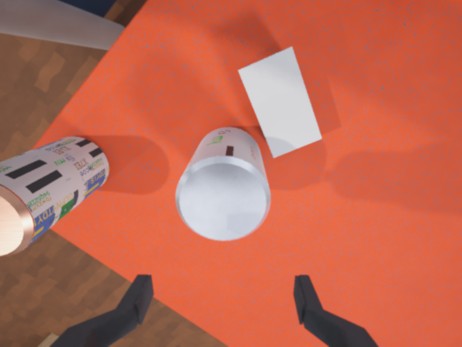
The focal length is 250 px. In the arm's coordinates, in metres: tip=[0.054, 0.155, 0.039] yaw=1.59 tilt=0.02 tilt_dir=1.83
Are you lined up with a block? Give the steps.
Block: pixel (281, 102)
Spot straight below the gripper: (228, 219)
Offset right in the image ≈ 0.046 m
Offset up in the image ≈ 0.084 m
Image right, in the arm's axes = (cos(yaw), sin(yaw)) = (cos(1.59), sin(1.59)) = (-0.019, 1.000)
Image up, in the arm's axes = (-sin(yaw), cos(yaw)) = (-1.000, -0.019)
Move = offset right × image right + offset up × image up = 0.046 × (-0.019, 1.000) + 0.084 × (-1.000, -0.019) = (-0.085, 0.044) m
Goal = tip + move = (0.054, 0.155) + (-0.085, 0.044) = (-0.031, 0.199) m
Length of the move = √((-0.085)² + 0.044²) = 0.096 m
Lined up (within 0.02 m)? 0.096 ≥ 0.02, so no
